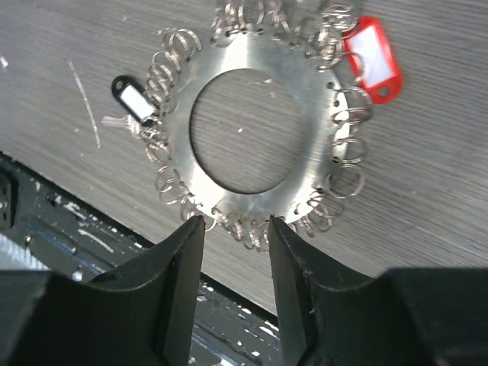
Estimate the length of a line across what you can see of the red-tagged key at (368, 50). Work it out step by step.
True size: about 4.7 cm
Endpoints: (357, 21), (389, 100)
Size in the image = sqrt((389 - 357)^2 + (100 - 21)^2) = 85 px
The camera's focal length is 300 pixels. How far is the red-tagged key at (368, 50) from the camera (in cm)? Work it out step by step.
Depth = focal length * true size / size in the image = 300 * 4.7 / 85 = 16.6 cm
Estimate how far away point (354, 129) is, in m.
0.180
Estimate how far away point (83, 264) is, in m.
0.324
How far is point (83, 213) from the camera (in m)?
0.305
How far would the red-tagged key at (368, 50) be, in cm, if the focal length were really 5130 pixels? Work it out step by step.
Depth = focal length * true size / size in the image = 5130 * 4.7 / 85 = 283.7 cm
